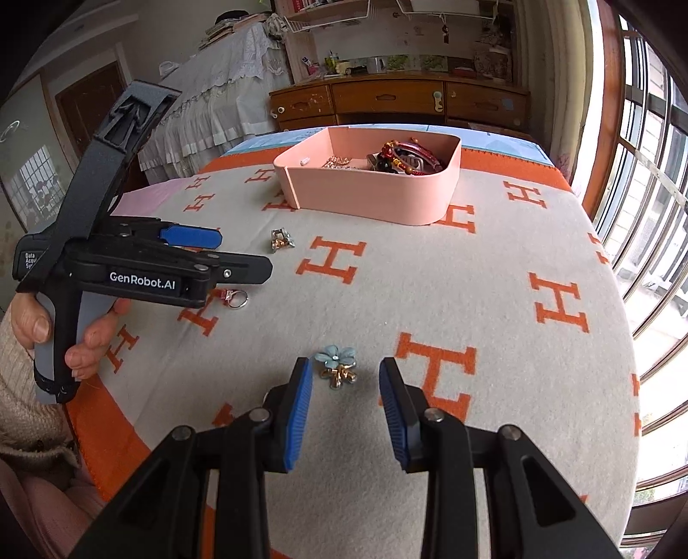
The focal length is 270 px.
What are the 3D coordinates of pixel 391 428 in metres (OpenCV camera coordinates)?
(0.017, 0.049, 0.087)

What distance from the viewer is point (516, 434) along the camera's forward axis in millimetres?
61

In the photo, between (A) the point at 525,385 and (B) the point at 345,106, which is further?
(B) the point at 345,106

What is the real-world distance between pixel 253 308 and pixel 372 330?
0.285ft

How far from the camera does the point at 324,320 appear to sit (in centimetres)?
16.5

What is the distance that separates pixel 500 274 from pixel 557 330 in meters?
0.057

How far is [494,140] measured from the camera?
338 mm

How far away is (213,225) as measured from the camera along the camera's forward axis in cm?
27.7

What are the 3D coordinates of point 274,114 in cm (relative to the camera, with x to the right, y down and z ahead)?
(-36.4, -93.5, 107.9)

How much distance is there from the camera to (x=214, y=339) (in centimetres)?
17.0

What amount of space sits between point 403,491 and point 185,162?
6.461 ft

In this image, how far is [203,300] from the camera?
0.111m

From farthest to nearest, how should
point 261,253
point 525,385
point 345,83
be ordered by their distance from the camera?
point 345,83
point 261,253
point 525,385

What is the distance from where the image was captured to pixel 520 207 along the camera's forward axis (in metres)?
0.208

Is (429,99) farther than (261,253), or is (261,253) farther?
(429,99)

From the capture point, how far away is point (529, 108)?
61.6cm

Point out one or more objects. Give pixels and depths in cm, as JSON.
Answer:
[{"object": "pink stone", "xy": [234, 298], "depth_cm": 19.1}, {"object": "pink jewelry box", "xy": [379, 198], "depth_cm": 20.4}, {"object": "wooden dresser", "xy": [400, 101], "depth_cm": 84.8}, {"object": "blue flower clip", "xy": [335, 357], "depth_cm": 13.5}]

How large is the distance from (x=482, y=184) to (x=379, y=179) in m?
0.139
